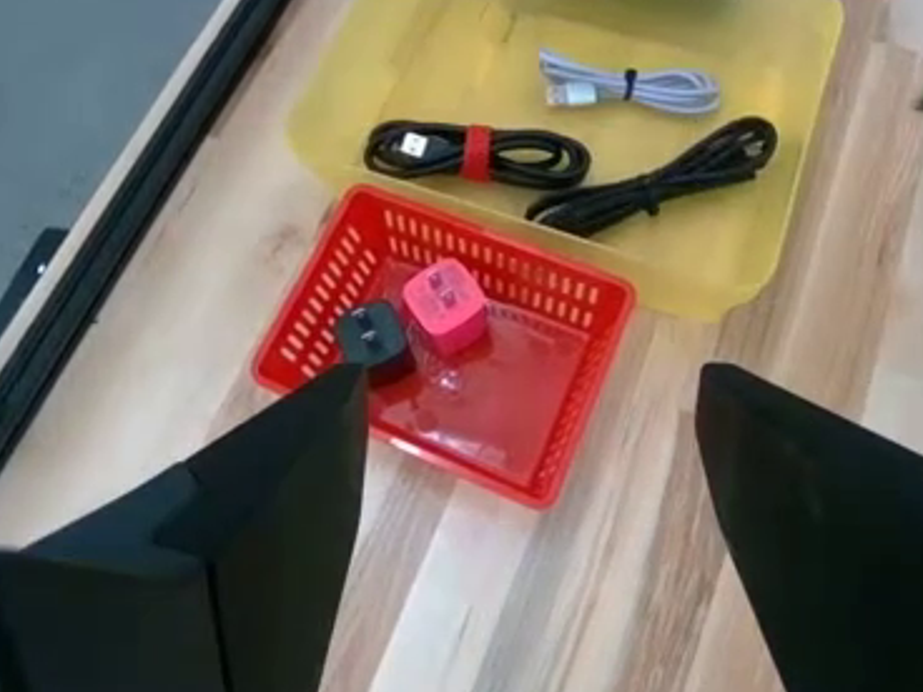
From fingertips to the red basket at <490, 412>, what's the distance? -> Roughly 312 millimetres
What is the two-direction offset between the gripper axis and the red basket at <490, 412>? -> 2 millimetres to the right, 159 millimetres down
